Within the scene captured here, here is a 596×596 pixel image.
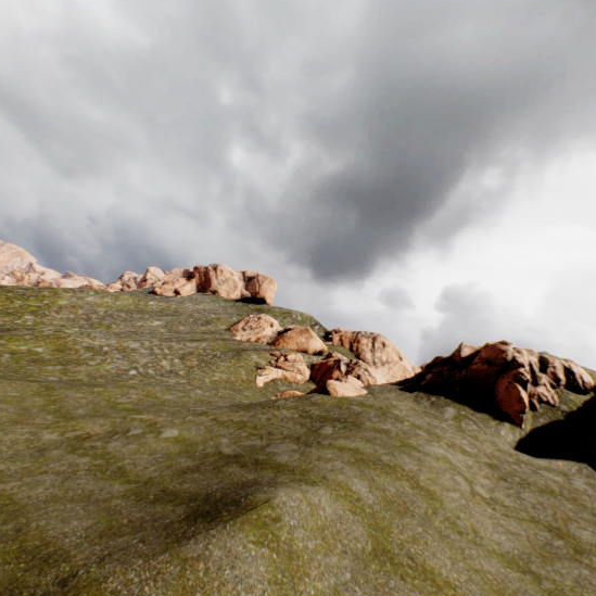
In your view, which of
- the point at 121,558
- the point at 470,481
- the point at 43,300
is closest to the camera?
the point at 121,558

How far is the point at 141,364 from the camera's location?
36.9 m

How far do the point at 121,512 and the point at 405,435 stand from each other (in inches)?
475

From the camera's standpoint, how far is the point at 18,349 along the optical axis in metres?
33.0

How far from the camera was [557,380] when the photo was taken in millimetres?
23003

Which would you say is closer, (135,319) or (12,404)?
(12,404)

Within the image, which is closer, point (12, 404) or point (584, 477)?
point (584, 477)

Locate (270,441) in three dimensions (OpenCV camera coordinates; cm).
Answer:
(-119, 640, 1505)

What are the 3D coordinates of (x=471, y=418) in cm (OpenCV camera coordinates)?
(1071, 751, 2088)

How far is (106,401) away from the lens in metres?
21.1

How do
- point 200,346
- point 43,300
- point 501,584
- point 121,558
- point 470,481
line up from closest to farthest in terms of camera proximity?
point 121,558, point 501,584, point 470,481, point 200,346, point 43,300

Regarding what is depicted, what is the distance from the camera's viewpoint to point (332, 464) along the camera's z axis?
452 inches

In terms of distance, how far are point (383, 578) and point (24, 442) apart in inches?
567

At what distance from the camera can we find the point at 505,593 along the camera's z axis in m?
7.48

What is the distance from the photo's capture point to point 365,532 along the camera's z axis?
8.10 m

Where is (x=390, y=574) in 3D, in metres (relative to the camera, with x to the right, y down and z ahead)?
(1.96, 5.92, 7.07)

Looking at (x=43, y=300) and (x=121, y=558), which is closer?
(x=121, y=558)

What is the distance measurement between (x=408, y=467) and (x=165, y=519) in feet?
27.4

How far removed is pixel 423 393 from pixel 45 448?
21.5 meters

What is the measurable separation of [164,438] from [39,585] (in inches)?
402

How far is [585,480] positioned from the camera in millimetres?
15341

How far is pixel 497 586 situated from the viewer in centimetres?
761

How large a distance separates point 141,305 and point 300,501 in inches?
2995
